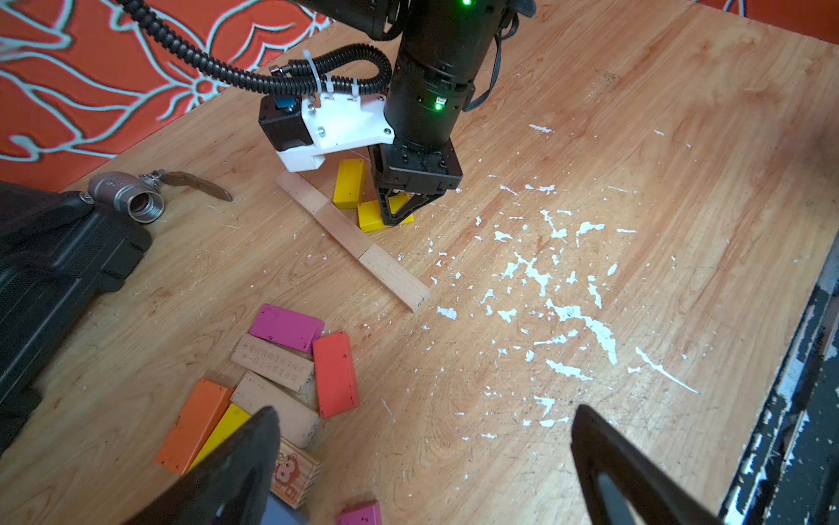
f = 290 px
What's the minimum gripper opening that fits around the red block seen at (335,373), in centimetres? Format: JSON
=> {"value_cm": 3.3}
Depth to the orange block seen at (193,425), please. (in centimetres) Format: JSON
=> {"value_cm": 24.1}
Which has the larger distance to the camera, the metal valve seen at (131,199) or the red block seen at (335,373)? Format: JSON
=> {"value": "metal valve"}
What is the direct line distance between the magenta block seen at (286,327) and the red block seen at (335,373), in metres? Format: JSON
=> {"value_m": 0.065}
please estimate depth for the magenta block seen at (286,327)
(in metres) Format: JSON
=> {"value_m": 0.271}
